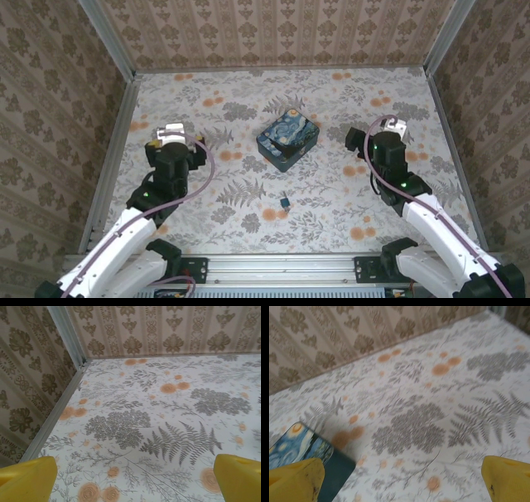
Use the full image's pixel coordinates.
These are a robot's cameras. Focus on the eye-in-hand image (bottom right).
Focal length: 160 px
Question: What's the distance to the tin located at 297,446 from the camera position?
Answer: around 268 millimeters

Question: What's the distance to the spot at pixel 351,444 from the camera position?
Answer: around 330 millimeters

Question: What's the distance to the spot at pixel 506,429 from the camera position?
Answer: around 260 millimeters

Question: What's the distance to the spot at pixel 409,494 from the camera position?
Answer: around 246 millimeters

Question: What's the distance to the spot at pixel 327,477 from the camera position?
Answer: around 245 millimeters

